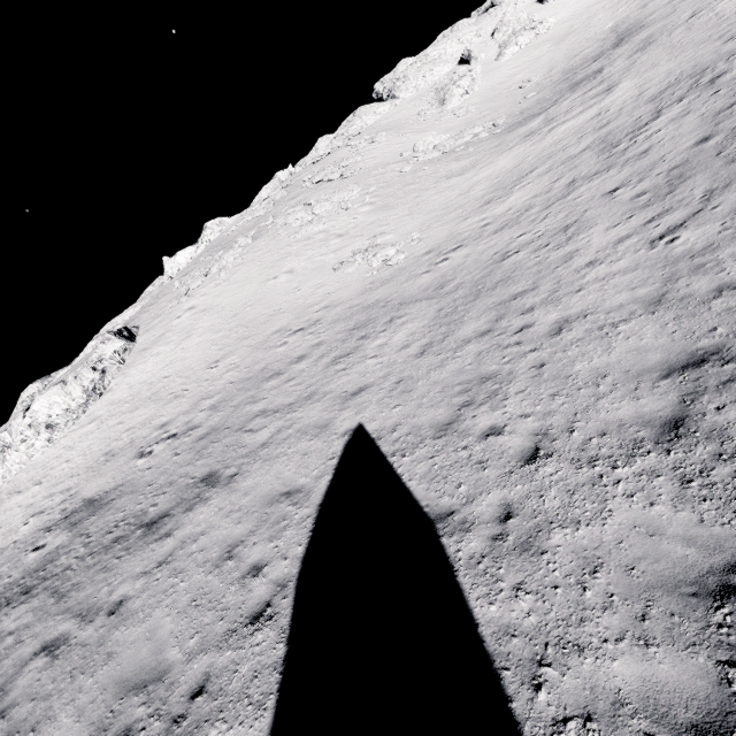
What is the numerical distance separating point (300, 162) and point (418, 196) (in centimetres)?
4502

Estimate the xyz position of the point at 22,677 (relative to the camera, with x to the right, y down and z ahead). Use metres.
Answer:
(-7.82, 7.01, 8.33)

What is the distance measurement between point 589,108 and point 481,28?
60246mm

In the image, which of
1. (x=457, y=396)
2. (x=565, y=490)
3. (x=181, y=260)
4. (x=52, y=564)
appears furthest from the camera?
(x=181, y=260)

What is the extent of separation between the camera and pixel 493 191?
22.0 meters

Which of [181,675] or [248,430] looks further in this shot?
[248,430]

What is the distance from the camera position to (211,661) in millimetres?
6449

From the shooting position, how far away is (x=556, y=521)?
5734 millimetres

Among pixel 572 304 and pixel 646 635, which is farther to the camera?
pixel 572 304

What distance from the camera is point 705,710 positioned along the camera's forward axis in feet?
11.6

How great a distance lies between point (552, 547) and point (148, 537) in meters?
10.7

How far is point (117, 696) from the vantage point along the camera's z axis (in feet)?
22.0

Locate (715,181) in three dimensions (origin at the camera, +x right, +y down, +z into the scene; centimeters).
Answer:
(1047, -563, 1108)

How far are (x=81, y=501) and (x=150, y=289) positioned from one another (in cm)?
3245

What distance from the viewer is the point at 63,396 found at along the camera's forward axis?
22719 millimetres

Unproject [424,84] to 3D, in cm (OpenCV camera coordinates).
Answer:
(957, -4766, 6188)

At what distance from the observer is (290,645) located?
6.04m

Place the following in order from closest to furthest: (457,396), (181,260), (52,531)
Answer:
(457,396) → (52,531) → (181,260)

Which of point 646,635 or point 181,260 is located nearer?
point 646,635

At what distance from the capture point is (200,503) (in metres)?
11.0

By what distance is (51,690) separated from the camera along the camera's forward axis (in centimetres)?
754

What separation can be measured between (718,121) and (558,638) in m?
19.0

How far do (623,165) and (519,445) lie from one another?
1518cm
